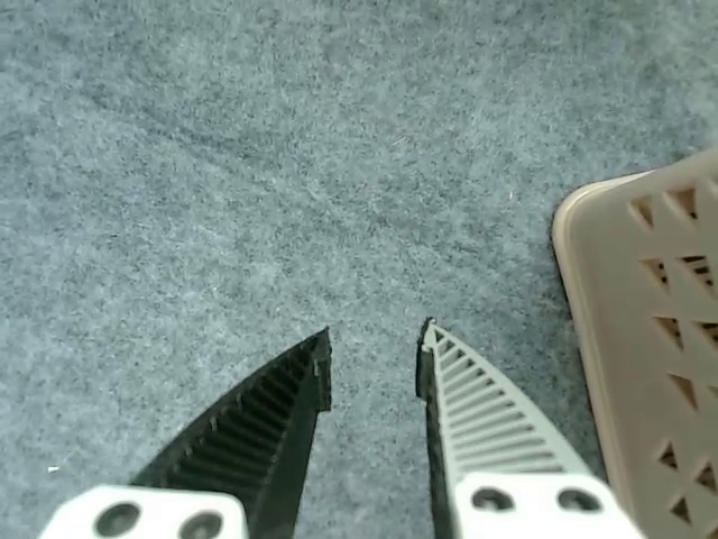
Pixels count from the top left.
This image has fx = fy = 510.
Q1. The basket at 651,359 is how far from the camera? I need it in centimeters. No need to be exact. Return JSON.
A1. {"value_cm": 14}

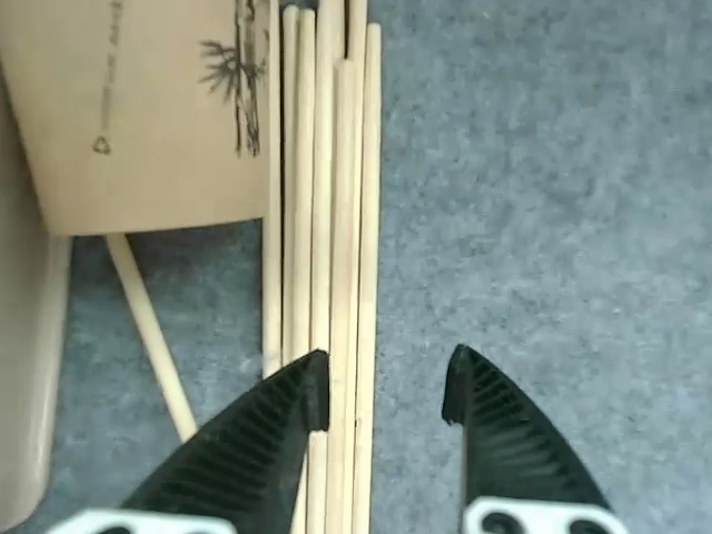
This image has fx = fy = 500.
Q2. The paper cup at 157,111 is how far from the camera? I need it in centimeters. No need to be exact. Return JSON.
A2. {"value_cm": 11}

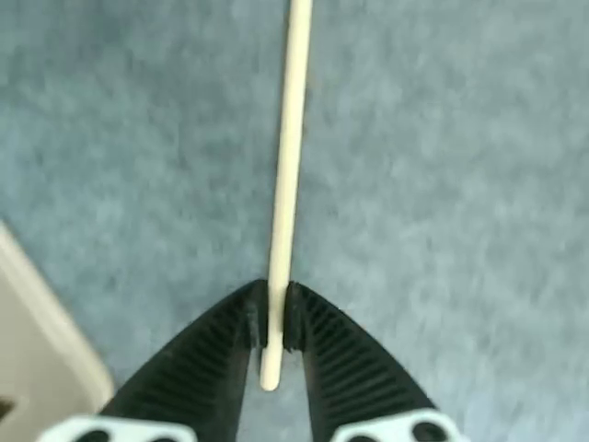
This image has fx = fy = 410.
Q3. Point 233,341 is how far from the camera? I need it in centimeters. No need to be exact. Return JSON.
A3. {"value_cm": 10}

